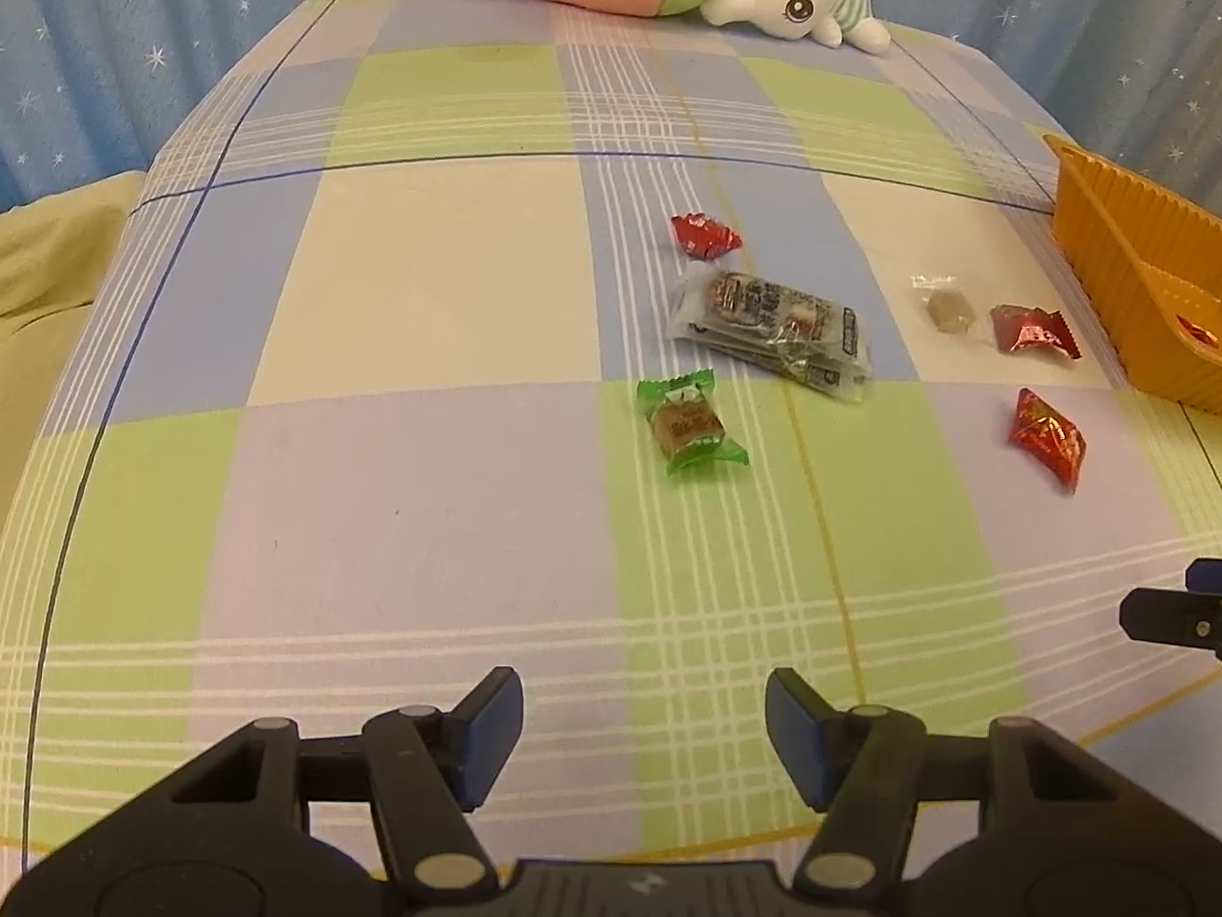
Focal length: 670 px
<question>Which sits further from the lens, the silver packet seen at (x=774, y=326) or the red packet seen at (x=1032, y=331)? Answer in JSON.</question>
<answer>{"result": "red packet"}</answer>
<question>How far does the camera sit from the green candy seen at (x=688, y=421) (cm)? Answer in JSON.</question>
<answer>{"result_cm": 23.9}</answer>
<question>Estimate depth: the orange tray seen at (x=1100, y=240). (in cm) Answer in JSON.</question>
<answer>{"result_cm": 31.7}</answer>
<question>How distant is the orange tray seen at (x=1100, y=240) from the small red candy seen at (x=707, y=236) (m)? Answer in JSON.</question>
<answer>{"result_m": 0.259}</answer>
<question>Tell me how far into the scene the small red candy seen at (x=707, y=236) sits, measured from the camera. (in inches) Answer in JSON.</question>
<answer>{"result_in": 11.4}</answer>
